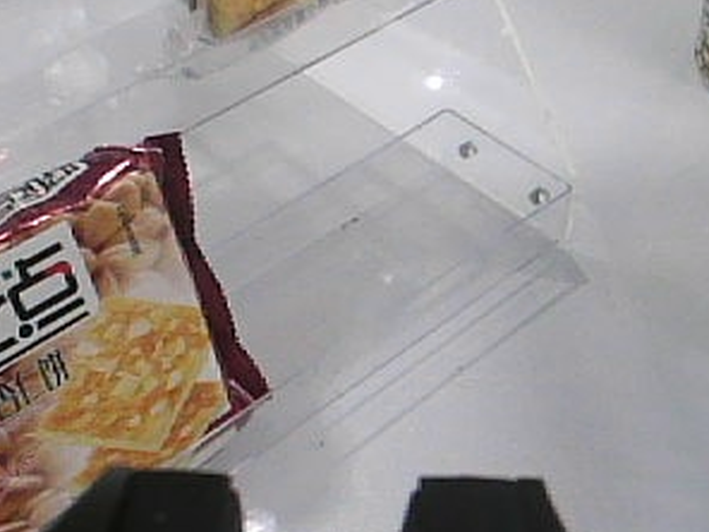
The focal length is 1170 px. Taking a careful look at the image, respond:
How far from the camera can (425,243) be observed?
1.773 feet

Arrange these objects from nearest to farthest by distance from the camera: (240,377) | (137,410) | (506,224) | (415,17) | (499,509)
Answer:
(499,509) < (137,410) < (240,377) < (506,224) < (415,17)

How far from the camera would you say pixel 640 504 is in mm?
442

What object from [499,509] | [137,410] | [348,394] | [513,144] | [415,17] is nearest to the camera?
[499,509]

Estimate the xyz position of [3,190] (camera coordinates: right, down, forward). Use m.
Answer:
(-0.115, -0.025, 0.384)

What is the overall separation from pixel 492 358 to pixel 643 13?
0.903ft

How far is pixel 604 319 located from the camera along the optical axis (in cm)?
50.8

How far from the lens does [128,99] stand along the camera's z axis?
41.1cm

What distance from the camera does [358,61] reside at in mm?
641

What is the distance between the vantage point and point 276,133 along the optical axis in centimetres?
59.8

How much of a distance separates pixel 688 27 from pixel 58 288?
0.426m

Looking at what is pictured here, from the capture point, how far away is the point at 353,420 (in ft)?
1.536

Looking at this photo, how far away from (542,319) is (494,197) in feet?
0.260

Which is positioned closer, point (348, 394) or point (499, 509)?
point (499, 509)

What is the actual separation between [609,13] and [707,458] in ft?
1.001

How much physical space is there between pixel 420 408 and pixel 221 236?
0.437 feet

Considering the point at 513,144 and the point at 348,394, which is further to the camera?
the point at 513,144

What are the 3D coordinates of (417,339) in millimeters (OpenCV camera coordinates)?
(27, 31, 499)

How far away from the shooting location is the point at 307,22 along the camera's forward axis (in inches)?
18.24

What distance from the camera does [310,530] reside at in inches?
16.97

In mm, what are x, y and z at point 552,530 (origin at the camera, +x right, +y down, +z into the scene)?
(18, 24, 105)

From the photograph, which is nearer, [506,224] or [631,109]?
[506,224]

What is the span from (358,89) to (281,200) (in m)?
0.094
